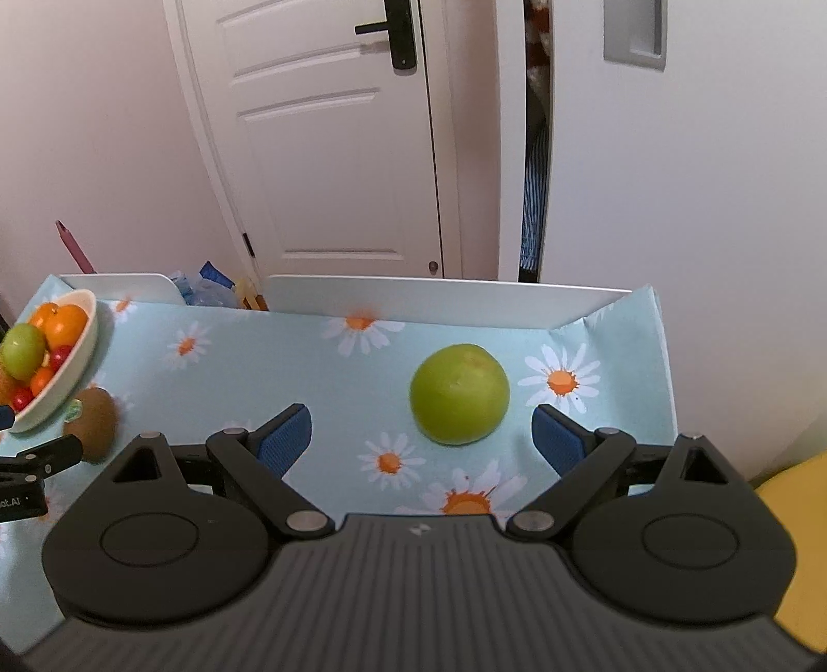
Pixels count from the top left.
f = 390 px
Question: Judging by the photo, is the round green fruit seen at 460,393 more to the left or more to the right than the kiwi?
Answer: right

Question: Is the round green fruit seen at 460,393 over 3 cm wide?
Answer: Yes.

